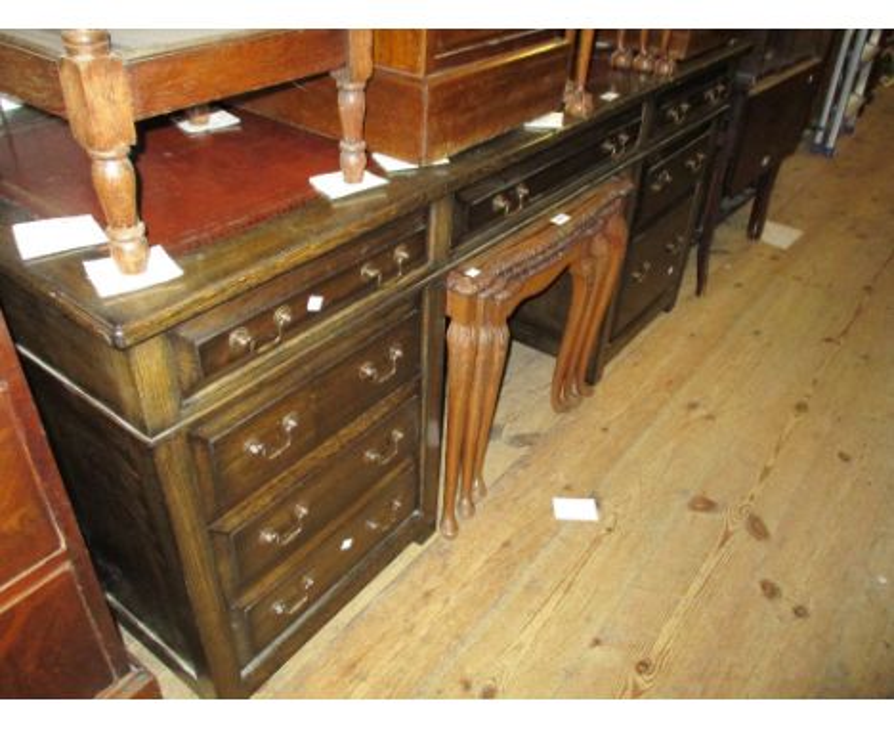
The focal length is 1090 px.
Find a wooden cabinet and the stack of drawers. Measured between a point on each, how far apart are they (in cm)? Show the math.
Wooden cabinet: pixel (440, 90), depth: about 162.4 cm
Stack of drawers: pixel (256, 459), depth: about 159.2 cm
Difference across the image: about 60.7 cm
Depth difference = 162.4 - 159.2 = 3.2 cm
Total distance = sqrt(difference across the image^2 + depth difference^2) = sqrt(60.7^2 + 3.2^2) = 60.8 cm
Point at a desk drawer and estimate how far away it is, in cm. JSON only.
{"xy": [297, 300], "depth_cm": 153.7}
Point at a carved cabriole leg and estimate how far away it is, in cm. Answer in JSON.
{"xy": [457, 398], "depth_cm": 196.2}
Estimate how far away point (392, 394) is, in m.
1.833
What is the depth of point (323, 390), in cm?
166.2
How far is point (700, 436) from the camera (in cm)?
256.0
